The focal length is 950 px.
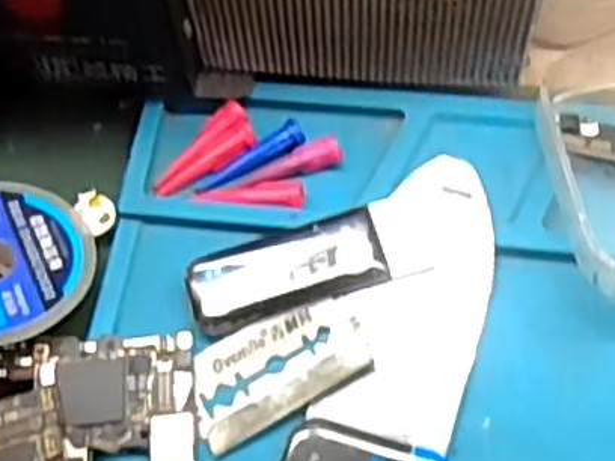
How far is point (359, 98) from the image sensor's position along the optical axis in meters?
0.24

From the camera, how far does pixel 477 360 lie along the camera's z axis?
0.21 m

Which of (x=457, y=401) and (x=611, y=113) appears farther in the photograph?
(x=611, y=113)

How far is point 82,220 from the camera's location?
0.23 m

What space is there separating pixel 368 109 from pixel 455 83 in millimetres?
22

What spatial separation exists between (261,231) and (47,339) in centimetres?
5.3

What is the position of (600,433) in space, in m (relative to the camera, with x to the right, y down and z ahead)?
(0.061, 0.042, 0.197)

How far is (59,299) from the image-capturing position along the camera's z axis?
0.21 meters

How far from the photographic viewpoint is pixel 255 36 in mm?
232

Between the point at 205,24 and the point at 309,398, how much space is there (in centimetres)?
9.2

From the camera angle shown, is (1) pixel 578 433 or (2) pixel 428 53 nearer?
(1) pixel 578 433

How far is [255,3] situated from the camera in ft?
0.73

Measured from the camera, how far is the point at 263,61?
0.24 m

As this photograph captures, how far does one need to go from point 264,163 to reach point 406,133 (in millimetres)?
36

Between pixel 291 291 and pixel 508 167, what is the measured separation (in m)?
0.06

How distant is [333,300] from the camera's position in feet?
0.69

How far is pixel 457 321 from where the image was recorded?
0.685ft

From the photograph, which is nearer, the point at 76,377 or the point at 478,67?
the point at 76,377

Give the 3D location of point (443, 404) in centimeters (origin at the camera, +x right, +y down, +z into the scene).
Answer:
(2.9, 3.7, 20.1)

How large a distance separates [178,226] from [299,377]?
49mm

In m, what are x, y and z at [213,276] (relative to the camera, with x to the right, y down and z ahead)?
(-0.021, 0.010, 0.215)
